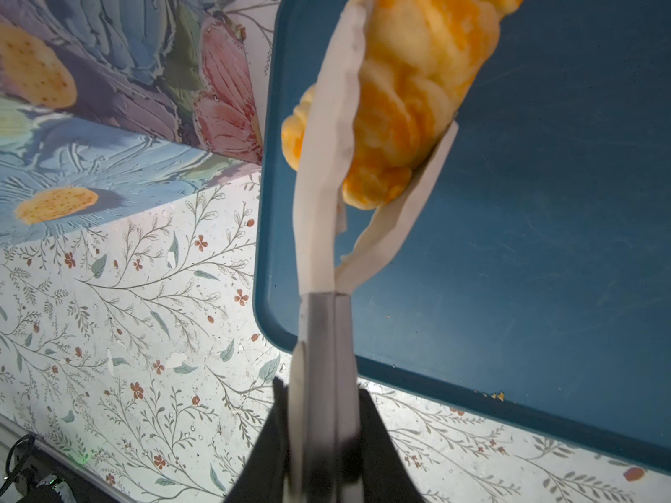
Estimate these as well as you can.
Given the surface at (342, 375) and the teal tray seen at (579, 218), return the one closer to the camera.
surface at (342, 375)
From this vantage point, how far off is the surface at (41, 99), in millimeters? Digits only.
95
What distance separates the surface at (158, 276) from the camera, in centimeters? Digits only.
28.1
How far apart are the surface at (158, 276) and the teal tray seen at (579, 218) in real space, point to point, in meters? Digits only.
0.346
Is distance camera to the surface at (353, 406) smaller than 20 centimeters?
yes
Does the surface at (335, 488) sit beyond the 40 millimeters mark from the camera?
yes
